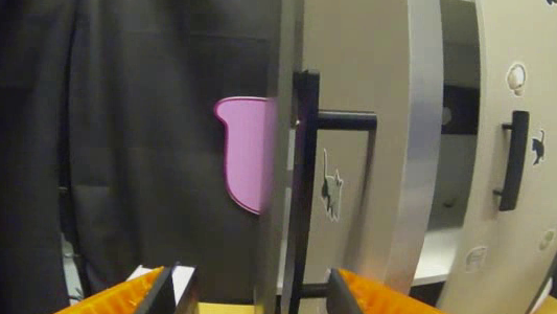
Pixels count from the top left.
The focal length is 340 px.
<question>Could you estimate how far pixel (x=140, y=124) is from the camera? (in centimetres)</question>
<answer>66.0 cm</answer>
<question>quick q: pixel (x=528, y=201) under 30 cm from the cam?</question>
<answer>No</answer>
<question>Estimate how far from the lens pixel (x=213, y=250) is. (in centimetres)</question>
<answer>75.2 cm</answer>
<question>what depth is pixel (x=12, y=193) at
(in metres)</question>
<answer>0.444 m</answer>
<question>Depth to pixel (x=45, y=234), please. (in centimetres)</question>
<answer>51.9 cm</answer>
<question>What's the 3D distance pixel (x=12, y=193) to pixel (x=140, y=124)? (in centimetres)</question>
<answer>31.7 cm</answer>
